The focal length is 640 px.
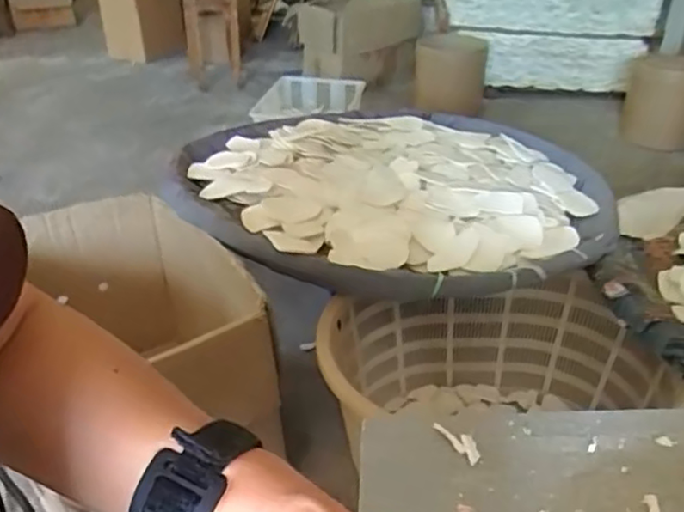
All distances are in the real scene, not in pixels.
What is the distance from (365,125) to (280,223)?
60.3 cm

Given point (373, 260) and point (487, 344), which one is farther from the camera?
point (487, 344)

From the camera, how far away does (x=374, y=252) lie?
3.616 feet

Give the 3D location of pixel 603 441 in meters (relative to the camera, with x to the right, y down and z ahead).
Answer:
(0.191, 0.136, 0.459)

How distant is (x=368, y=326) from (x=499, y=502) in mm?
794

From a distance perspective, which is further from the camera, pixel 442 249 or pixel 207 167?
pixel 207 167

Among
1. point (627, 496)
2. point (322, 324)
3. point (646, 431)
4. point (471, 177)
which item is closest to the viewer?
point (627, 496)

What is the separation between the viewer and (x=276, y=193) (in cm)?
129.0

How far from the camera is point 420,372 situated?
1265 millimetres

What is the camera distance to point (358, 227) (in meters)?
1.198

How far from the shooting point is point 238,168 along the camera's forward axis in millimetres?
1398

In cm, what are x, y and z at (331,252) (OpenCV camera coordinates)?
(-1.7, -0.5, 112.2)

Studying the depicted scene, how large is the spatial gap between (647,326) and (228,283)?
0.660 metres

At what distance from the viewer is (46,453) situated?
297mm

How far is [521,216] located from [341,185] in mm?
383

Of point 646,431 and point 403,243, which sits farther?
point 403,243

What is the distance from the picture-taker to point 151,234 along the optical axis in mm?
1268

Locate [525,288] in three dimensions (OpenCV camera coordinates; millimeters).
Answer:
(343, 60, 1187)

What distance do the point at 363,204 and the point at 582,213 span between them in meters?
0.436

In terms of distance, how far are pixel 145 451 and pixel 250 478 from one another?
0.051 meters

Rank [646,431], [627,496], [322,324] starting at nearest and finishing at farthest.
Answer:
[627,496] → [646,431] → [322,324]

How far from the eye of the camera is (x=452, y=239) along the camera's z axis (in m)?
1.141

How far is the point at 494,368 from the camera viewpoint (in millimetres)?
1263
